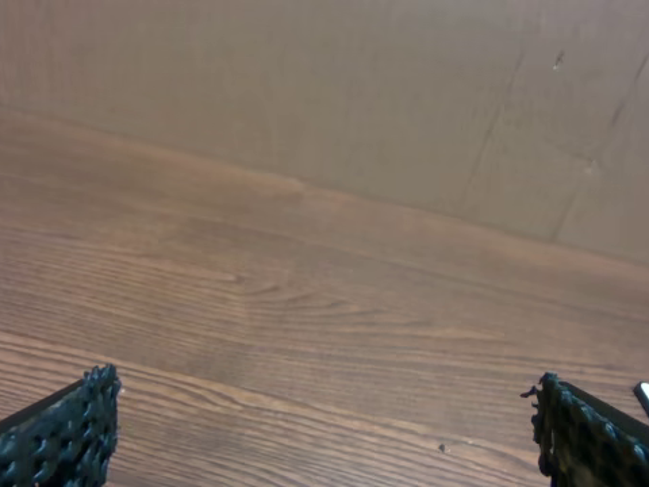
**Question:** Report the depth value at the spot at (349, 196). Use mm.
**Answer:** 592 millimeters

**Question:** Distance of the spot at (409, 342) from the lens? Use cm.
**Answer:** 36.7 centimeters

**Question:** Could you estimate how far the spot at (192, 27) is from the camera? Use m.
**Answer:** 0.532 meters

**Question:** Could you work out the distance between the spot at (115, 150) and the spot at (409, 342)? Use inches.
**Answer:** 17.1 inches

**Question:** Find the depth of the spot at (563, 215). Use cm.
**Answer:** 60.6 centimeters

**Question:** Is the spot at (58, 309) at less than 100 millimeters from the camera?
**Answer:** No

